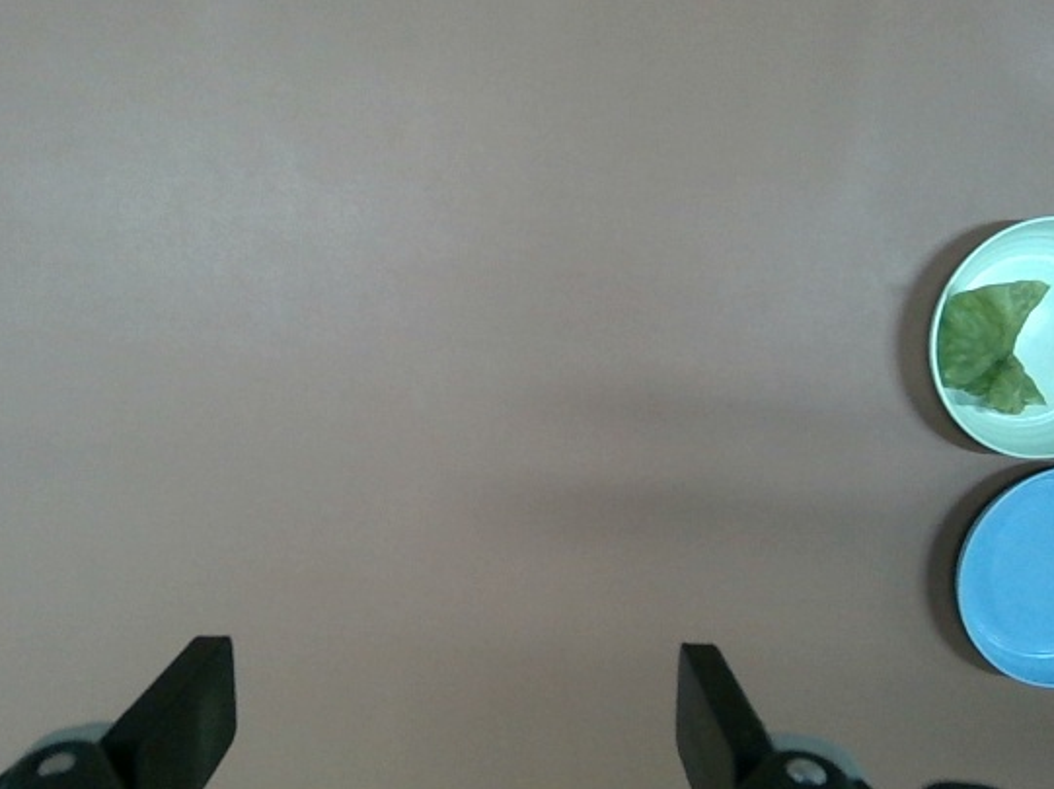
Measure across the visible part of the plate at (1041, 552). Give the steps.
True size: about 18.6 cm
Edges: (1039, 474), (1039, 684)
Size in the image = 684 - 474 = 210 px
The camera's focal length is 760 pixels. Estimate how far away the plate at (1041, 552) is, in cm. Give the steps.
Depth = focal length * true size / size in the image = 760 * 18.6 / 210 = 67.3 cm
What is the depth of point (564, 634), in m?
0.649
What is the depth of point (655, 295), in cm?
61.8
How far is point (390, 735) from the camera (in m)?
0.651
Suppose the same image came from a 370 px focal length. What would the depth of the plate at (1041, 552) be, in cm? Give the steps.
Depth = focal length * true size / size in the image = 370 * 18.6 / 210 = 32.8 cm
